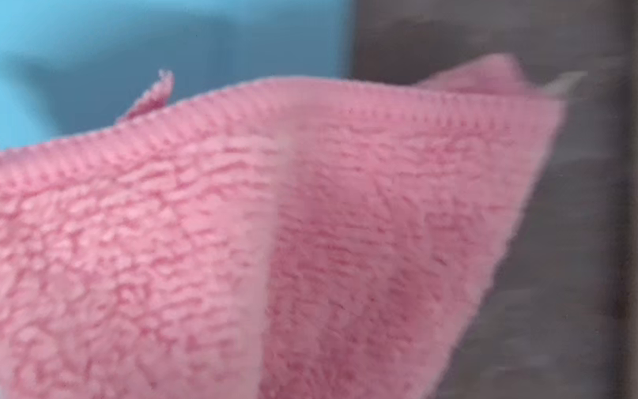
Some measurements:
The camera is separated from the spot at (417,73) by 13.3 cm.
The distance between the lens and the spot at (373,241) is 10.9 cm.
In this image, the depth of the spot at (519,382) is roughly 13.8 cm.
The scene depth at the spot at (412,329) is 11.0 cm.
In this image, the depth of the spot at (166,42) is roughly 11.8 cm.
As the crow flies, the spot at (519,382) to the spot at (412,329) is 4.2 cm.
